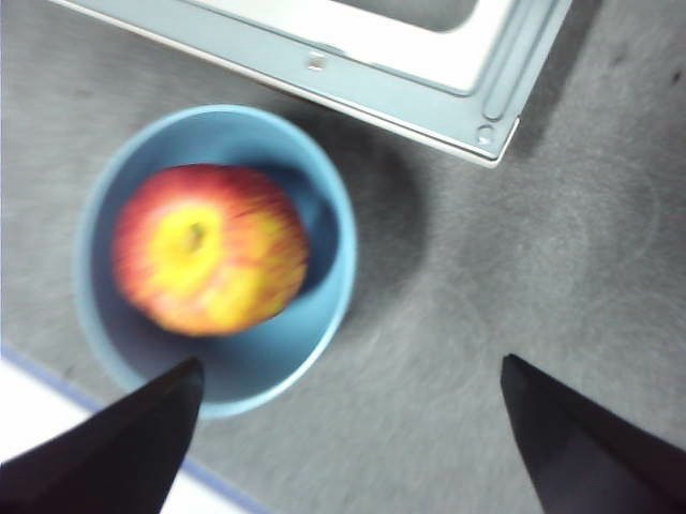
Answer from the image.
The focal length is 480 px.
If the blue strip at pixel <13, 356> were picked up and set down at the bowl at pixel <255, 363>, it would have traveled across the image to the right.
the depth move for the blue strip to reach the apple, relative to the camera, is closer
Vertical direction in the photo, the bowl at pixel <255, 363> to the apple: up.
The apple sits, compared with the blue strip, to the right in the photo.
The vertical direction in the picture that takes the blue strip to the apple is up.
